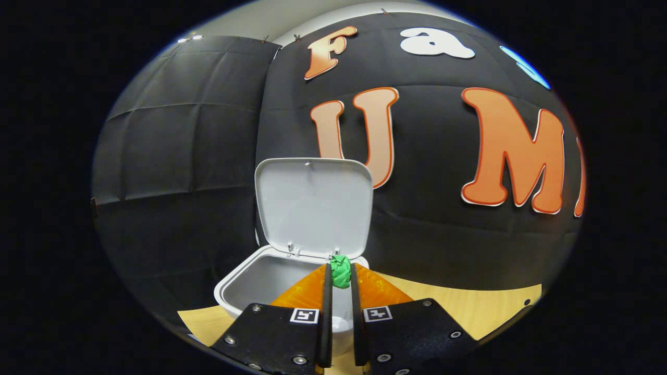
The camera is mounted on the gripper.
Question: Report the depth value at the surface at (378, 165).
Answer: Its depth is about 402 mm.

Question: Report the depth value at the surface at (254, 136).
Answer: Its depth is about 690 mm.

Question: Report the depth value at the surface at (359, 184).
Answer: Its depth is about 238 mm.

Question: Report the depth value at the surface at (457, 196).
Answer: Its depth is about 301 mm.

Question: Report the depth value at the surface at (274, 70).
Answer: Its depth is about 591 mm.

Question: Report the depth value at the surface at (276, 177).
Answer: Its depth is about 247 mm.

